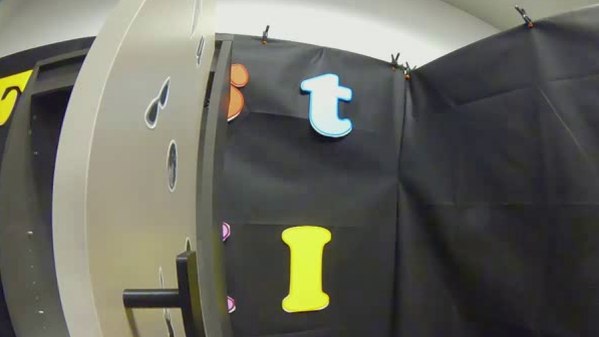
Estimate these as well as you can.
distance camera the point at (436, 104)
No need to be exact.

1.12 m

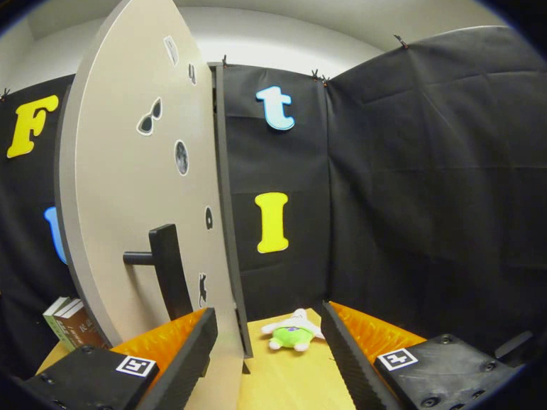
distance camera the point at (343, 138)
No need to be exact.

1.17 m

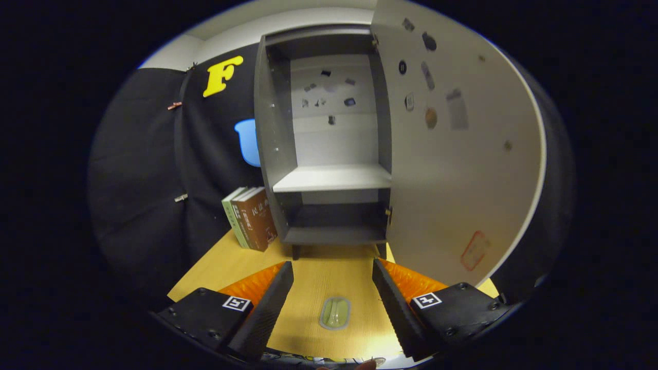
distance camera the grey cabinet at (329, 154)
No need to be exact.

0.31 m

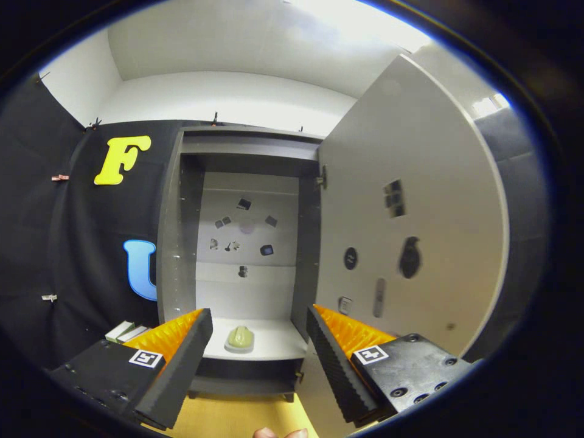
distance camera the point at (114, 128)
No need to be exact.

0.61 m

